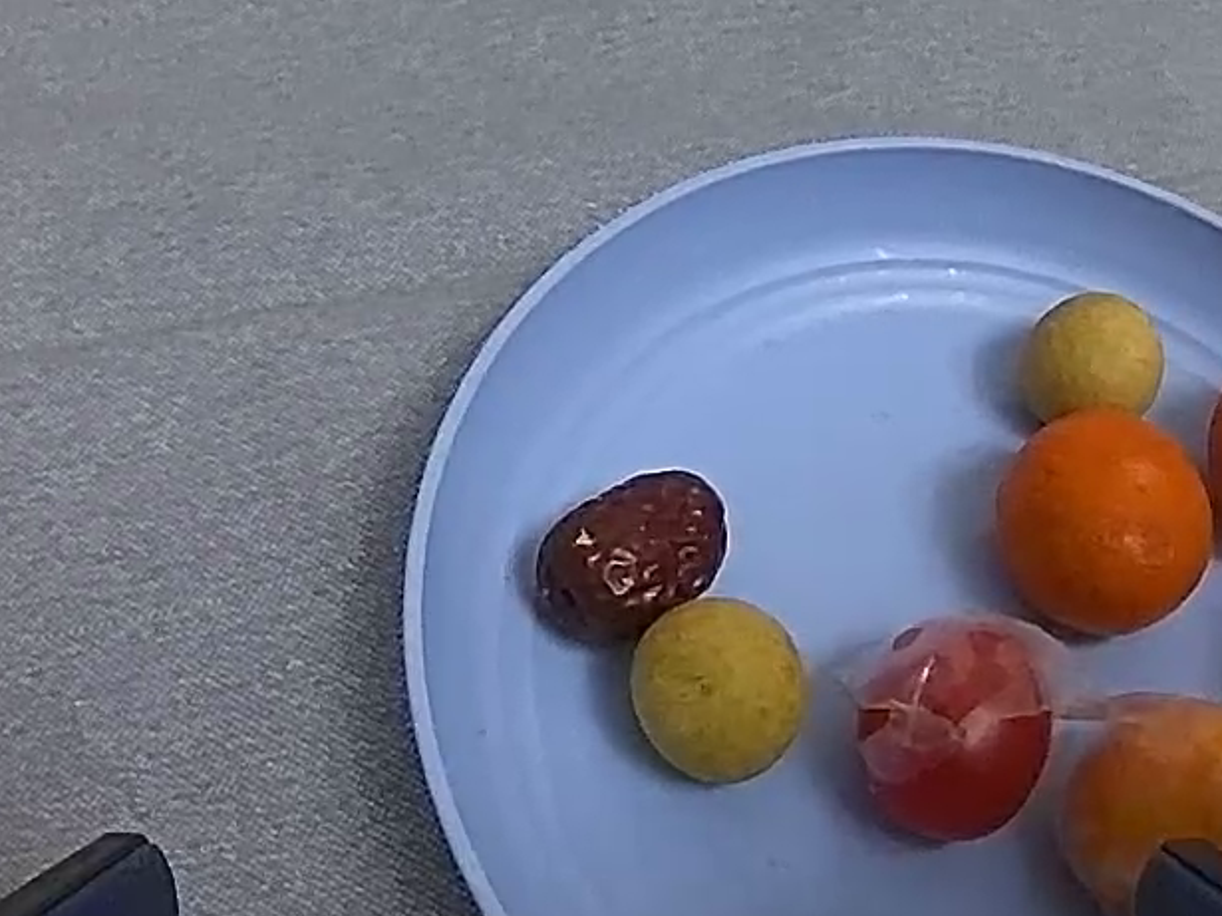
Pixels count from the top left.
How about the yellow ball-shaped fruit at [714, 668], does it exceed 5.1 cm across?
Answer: no
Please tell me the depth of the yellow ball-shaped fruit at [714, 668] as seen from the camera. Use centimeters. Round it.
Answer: About 22 cm from the camera.
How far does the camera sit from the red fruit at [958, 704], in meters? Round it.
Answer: 0.21 m.
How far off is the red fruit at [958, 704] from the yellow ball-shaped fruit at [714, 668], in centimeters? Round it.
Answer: Straight line: 4 cm.
